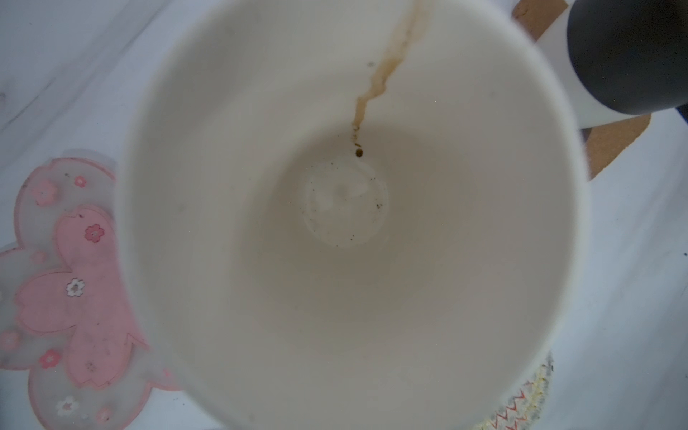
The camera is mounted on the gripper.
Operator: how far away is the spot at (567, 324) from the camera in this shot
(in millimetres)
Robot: approx. 163 millimetres
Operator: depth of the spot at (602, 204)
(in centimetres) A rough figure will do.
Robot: approx. 17 centimetres
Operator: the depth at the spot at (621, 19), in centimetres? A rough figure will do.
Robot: approx. 11 centimetres
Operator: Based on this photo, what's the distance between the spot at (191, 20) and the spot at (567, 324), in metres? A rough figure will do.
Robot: approx. 0.31 metres
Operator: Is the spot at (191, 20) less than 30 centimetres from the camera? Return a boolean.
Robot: true
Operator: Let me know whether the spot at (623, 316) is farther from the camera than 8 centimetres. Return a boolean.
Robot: true
